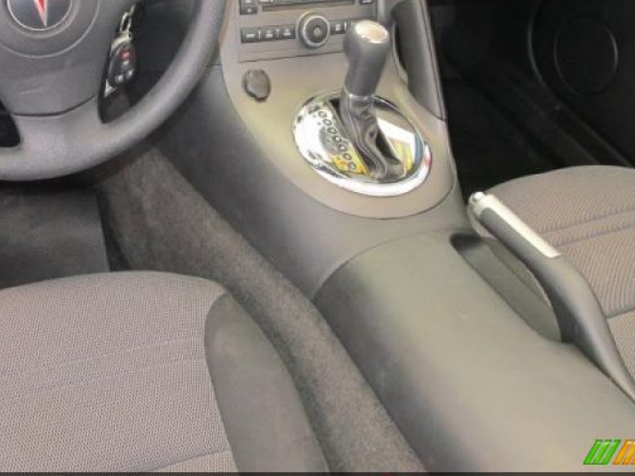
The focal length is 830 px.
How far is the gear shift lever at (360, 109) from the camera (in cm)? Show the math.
Endpoints: (366, 19), (376, 179)
True size ≈ 22.7 cm
Size in the image = √((376 - 366)² + (179 - 19)²) = 160 px
Distance from the camera = focal length × true size / size in the image = 830 × 22.7 / 160 = 117.8 cm
